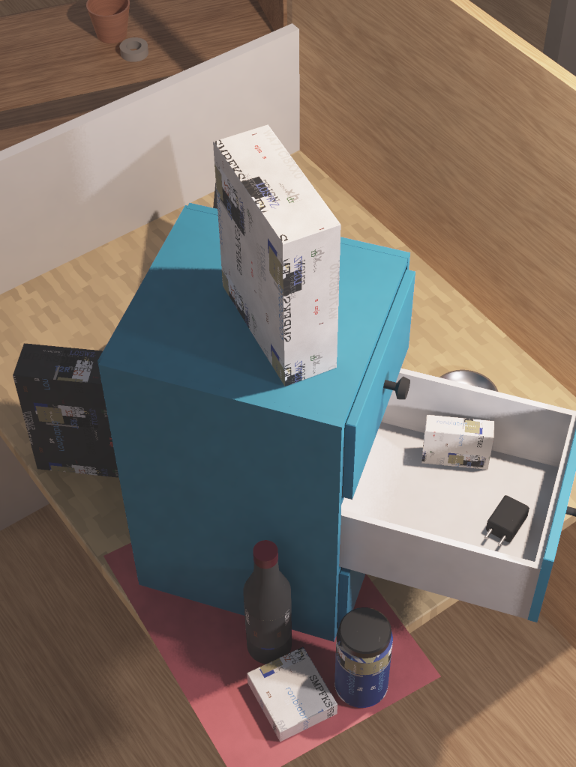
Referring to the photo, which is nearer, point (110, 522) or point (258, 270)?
point (258, 270)

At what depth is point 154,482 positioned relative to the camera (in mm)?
1614

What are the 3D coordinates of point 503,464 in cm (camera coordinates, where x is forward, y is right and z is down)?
(174.8, 28.5, 10.7)

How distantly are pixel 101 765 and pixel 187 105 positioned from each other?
1135 millimetres

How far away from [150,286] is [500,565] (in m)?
0.521

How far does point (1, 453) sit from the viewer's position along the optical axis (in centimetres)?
245.0

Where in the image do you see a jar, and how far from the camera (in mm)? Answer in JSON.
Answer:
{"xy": [363, 657], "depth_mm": 1602}

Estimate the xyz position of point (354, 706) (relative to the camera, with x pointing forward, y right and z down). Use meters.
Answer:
(1.701, 0.085, 0.416)

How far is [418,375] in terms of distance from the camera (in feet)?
5.585

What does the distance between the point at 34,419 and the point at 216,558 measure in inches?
13.89

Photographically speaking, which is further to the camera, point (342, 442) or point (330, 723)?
point (330, 723)

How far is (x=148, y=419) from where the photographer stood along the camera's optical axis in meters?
1.515

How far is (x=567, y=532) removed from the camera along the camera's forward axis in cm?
224.9

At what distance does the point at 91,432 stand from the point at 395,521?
1.519 ft

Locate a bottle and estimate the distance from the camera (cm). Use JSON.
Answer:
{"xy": [267, 607], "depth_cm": 163.8}

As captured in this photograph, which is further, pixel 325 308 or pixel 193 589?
pixel 193 589

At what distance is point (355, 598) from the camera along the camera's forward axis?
1.778 meters

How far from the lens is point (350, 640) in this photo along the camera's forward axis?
1.605 meters

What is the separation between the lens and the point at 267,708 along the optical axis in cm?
167.7
